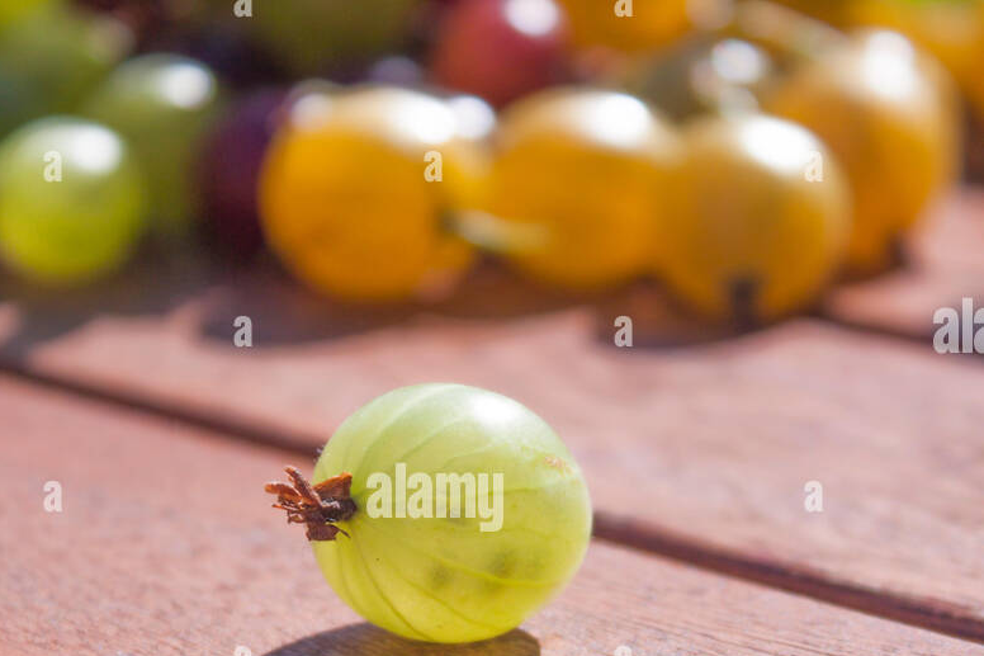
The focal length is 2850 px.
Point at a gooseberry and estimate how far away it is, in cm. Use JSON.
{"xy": [445, 511], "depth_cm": 20.0}
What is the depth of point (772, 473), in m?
0.244
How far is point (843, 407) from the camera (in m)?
0.260
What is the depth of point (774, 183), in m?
0.282
